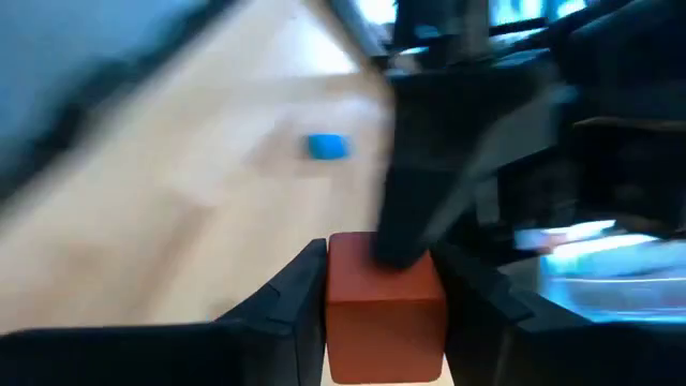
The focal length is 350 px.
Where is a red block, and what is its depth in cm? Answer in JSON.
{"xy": [383, 311], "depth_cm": 8.3}
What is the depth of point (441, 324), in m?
0.085
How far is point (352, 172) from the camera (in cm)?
47.8
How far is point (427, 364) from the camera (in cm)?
9.1
